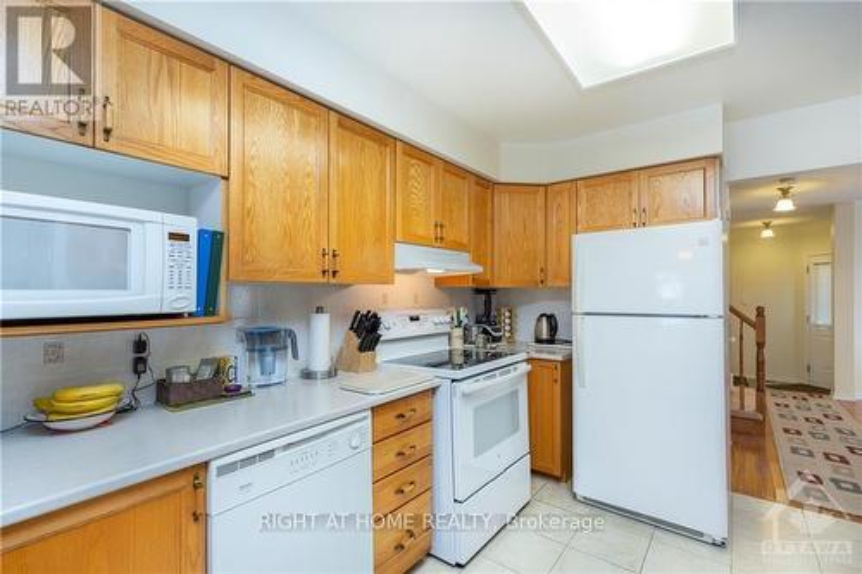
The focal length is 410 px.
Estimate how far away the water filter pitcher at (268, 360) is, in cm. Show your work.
Endpoints: (268, 324), (268, 386)
Real size ≈ 28.2 cm
Size in the image = 386 - 324 = 62 px
Depth = focal length · real size / size in the image = 410 · 28.2 / 62 = 186.5 cm
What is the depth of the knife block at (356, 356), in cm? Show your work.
Endpoints: (351, 331), (351, 373)
Real size ≈ 22.5 cm
Size in the image = 373 - 331 = 42 px
Depth = focal length · real size / size in the image = 410 · 22.5 / 42 = 219.6 cm
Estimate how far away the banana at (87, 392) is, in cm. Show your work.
Endpoints: (52, 396), (123, 389)
Real size ≈ 22.3 cm
Size in the image = √((123 - 52)² + (396 - 389)²) = 71 px
Depth = focal length · real size / size in the image = 410 · 22.3 / 71 = 128.8 cm
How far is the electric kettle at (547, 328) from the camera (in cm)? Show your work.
Endpoints: (546, 312), (546, 343)
Real size ≈ 24.7 cm
Size in the image = 343 - 312 = 31 px
Depth = focal length · real size / size in the image = 410 · 24.7 / 31 = 326.7 cm
